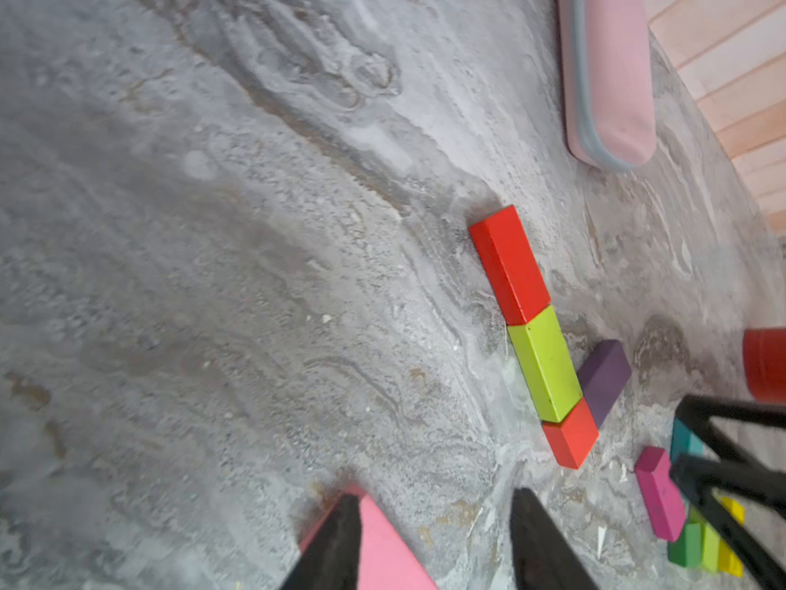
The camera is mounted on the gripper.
**Based on the hand-eye camera, up or down to aim at the red block seen at <499, 236>?
A. down B. up**
B. up

**Is it a move to the right to line the TCP up with the magenta block seen at <662, 496>?
A. No B. Yes**
B. Yes

**Is the magenta block seen at <662, 496> still farther away than 300 mm along the line the tool tip is pointing?
A. Yes B. No**
B. No

**Checking alignment with the red block seen at <499, 236>: does the arm go left or right?
A. left B. right**
B. right

**What's the along-axis gap between the gripper tips and the red block seen at <499, 236>?
A. 225 mm B. 134 mm C. 79 mm D. 380 mm**
B. 134 mm

